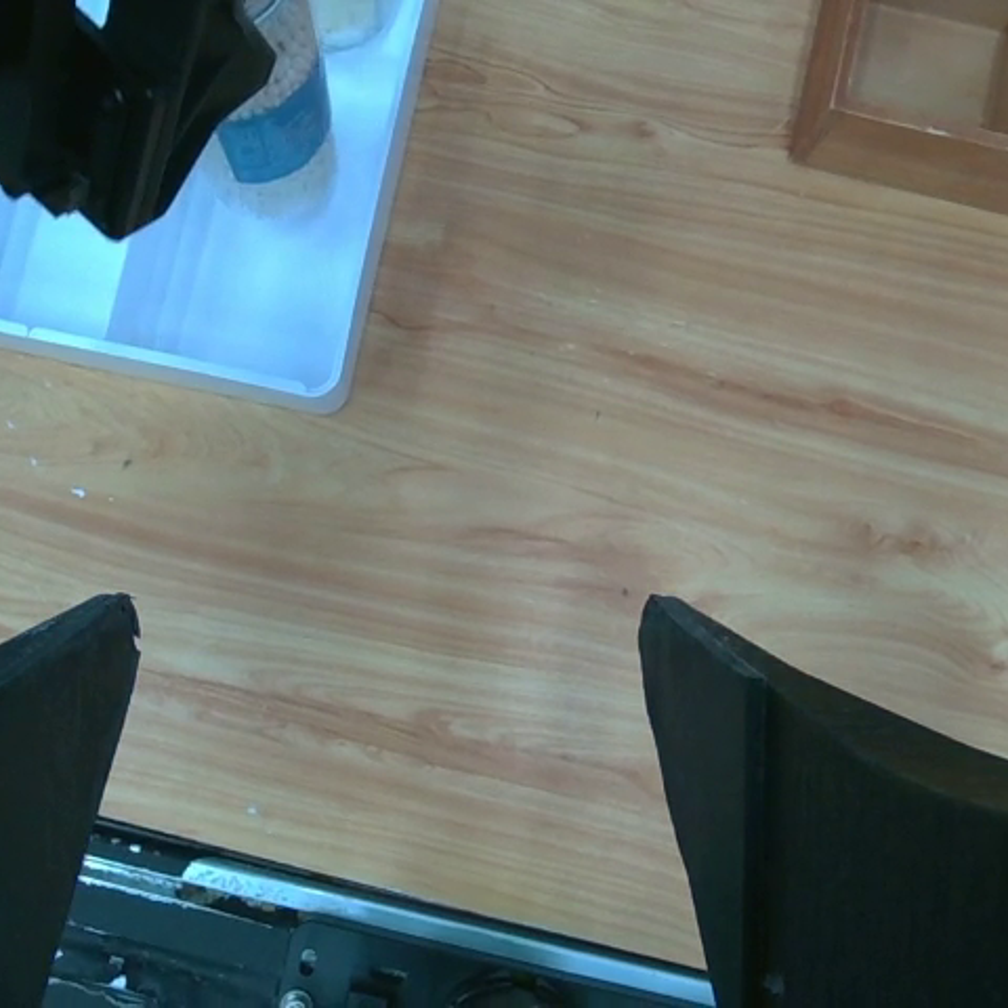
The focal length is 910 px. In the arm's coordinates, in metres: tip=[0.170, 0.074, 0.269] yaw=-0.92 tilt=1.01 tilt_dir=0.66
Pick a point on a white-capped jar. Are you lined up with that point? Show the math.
White-capped jar: at (269, 162)
Spot straight below the gripper: (418, 625)
Offset right in the image ~ -0.057 m
Offset up in the image ~ 0.179 m
Image right, in the arm's axes = (cos(yaw), sin(yaw)) = (cos(-0.92), sin(-0.92)) = (0.606, -0.796)
Image up, in the arm's axes = (-sin(yaw), cos(yaw)) = (0.796, 0.606)
Move = offset right * image right + offset up * image up = -0.057 * (0.606, -0.796) + 0.179 * (0.796, 0.606) = (0.108, 0.154) m
Goal = tip + move = (0.170, 0.074) + (0.108, 0.154) = (0.278, 0.228) m
Length of the move = sqrt(0.108**2 + 0.154**2) = 0.188 m
Lined up (within 0.02 m)? 0.188 >= 0.02, so no
